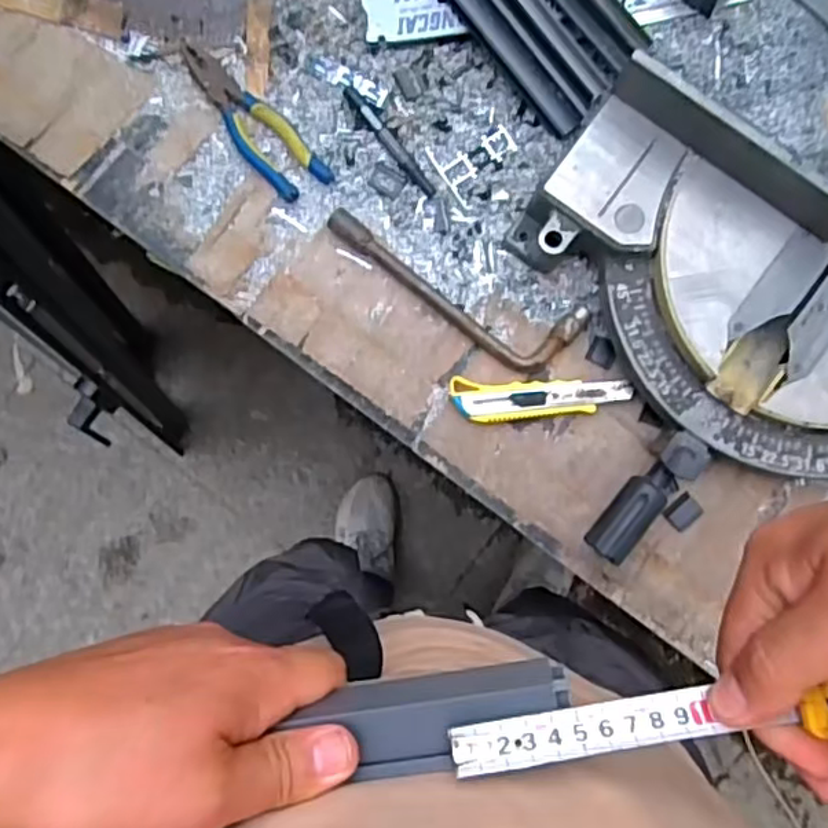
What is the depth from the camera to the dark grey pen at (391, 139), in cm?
74.9
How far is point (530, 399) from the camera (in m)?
0.716
